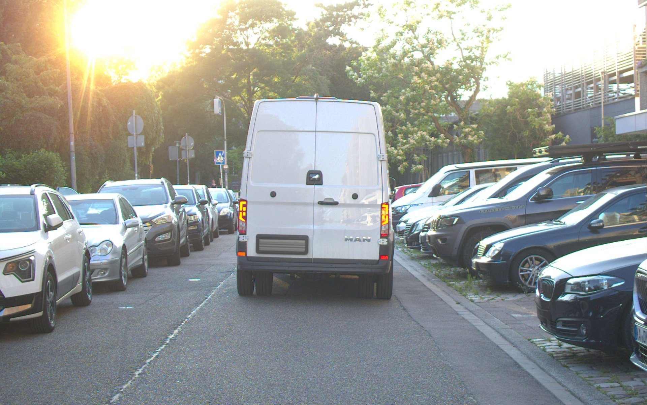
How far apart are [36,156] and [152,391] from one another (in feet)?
113

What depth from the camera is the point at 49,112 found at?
42.0 meters

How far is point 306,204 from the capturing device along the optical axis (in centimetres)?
1404

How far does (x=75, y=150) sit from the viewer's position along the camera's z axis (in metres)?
42.5

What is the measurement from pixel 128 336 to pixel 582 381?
467 centimetres

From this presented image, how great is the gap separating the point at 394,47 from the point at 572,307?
54.1 m

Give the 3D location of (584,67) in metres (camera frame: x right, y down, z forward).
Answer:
(17.52, -8.63, 76.91)

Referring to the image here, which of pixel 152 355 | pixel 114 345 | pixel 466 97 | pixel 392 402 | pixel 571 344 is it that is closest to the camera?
pixel 392 402

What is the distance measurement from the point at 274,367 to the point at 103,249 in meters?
7.27

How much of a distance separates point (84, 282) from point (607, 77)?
205 ft

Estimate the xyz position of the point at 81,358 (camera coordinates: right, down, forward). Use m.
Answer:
(-2.10, 1.39, 10.12)

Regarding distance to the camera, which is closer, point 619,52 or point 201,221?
point 201,221

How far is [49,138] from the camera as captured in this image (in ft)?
136

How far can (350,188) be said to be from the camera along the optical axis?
1403cm

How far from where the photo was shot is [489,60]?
201 feet

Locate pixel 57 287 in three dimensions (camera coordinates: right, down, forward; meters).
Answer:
(-2.69, 0.90, 11.79)

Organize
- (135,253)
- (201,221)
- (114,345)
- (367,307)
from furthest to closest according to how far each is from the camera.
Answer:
(201,221) > (135,253) > (367,307) > (114,345)

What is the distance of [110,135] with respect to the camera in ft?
143

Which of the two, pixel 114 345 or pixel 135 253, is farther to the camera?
pixel 135 253

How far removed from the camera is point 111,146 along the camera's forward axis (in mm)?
43158

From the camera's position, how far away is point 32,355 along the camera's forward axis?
10.3 meters

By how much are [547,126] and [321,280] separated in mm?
50893
